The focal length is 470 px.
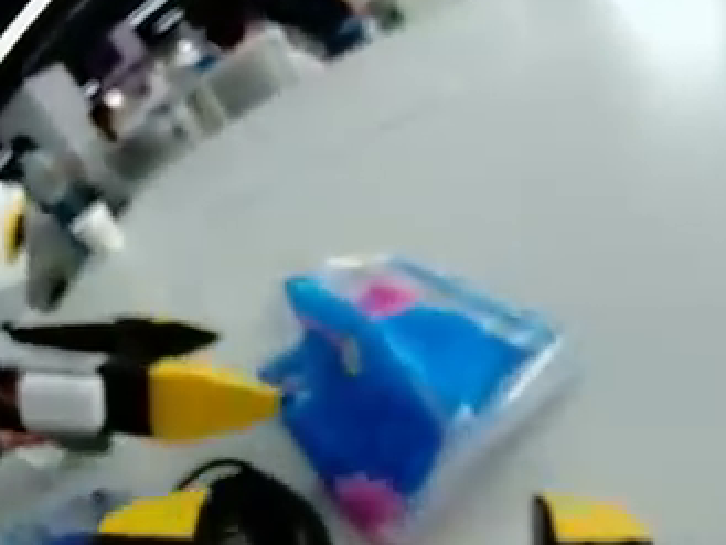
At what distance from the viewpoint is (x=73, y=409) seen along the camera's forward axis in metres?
0.150

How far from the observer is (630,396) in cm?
14.5

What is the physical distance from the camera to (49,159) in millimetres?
2840

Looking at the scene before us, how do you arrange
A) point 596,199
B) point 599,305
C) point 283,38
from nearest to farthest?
point 599,305
point 596,199
point 283,38

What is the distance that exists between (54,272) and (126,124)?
1559mm

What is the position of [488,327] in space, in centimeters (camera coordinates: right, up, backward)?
(5.1, -2.2, -18.7)

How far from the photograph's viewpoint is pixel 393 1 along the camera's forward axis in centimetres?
263.9

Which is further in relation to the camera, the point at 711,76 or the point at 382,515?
the point at 711,76

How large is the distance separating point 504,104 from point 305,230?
201 millimetres

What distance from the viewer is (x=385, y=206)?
34.4 centimetres

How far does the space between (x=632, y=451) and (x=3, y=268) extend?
26.0cm

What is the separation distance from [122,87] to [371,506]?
3608 millimetres

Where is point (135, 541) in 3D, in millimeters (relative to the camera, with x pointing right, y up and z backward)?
(-49, -57, -80)

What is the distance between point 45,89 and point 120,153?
1788mm

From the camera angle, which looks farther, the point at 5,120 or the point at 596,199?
the point at 5,120

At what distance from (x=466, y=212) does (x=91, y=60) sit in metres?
3.683

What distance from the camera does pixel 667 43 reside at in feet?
1.049

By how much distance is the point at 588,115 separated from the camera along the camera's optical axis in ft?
0.970

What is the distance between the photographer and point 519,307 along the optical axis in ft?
0.670

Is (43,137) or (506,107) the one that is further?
(43,137)

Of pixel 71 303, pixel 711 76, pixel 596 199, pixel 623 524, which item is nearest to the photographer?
pixel 623 524

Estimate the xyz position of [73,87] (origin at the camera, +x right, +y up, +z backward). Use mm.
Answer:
(-2681, 1761, -3532)

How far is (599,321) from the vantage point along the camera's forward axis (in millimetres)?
176
